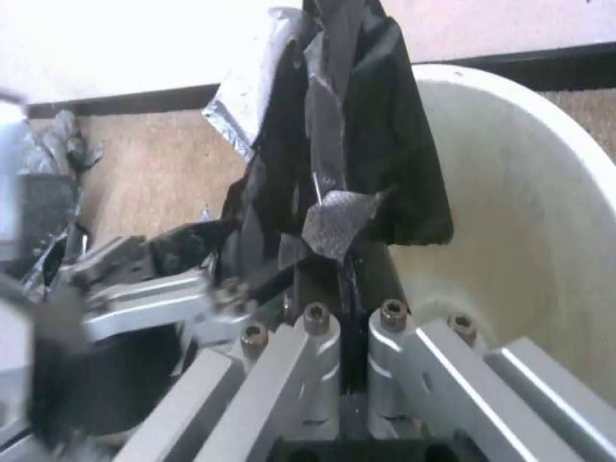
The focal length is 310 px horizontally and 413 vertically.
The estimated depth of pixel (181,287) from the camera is 149 mm.
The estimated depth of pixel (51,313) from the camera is 142 mm.
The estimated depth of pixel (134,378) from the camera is 150 mm.
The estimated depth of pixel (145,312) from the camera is 143 mm.
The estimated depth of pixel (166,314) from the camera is 144 mm.
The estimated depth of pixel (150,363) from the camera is 153 mm.
